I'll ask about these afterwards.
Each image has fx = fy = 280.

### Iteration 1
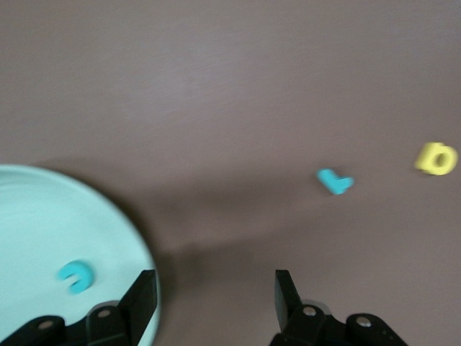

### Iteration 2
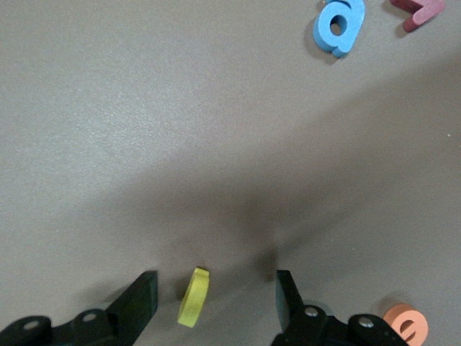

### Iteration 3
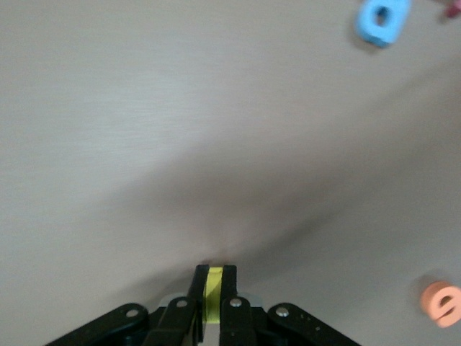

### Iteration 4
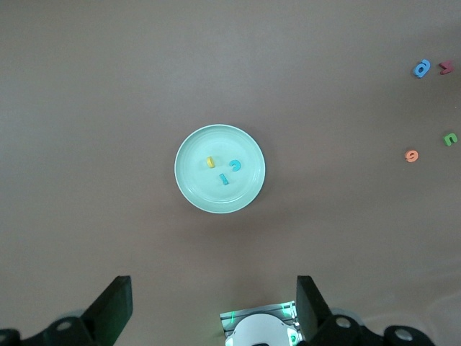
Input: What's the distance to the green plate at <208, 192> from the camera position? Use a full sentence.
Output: Measured from the camera, the green plate at <208, 192> is 63.9 cm away.
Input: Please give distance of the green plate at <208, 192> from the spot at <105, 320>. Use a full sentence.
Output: The distance of the green plate at <208, 192> from the spot at <105, 320> is about 52.1 cm.
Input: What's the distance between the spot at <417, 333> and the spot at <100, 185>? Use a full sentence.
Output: The spot at <417, 333> and the spot at <100, 185> sit about 66.6 cm from each other.
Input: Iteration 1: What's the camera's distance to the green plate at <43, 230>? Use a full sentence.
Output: Judging by eye, the green plate at <43, 230> is 21.3 cm from the camera.
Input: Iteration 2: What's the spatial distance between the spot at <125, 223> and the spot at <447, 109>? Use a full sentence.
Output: The spot at <125, 223> and the spot at <447, 109> are 20.1 cm apart.
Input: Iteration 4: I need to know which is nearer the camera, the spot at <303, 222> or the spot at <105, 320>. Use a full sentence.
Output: Of the spot at <303, 222> and the spot at <105, 320>, the one in front from the camera's view is the spot at <105, 320>.
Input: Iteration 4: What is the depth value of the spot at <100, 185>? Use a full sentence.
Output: The spot at <100, 185> sits 64.7 cm from the camera.
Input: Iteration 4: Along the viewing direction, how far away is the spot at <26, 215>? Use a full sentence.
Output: Judging by eye, the spot at <26, 215> is 66.6 cm from the camera.
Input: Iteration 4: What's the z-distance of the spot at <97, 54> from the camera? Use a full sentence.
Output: Seen from the camera, the spot at <97, 54> lies at a depth of 58.6 cm.
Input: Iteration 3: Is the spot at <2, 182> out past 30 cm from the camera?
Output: no
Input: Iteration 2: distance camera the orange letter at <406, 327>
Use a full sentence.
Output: The orange letter at <406, 327> appears at a camera distance of 17.0 cm.
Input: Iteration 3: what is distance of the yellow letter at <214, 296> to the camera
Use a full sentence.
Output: From the lens, the yellow letter at <214, 296> is about 13.6 cm away.
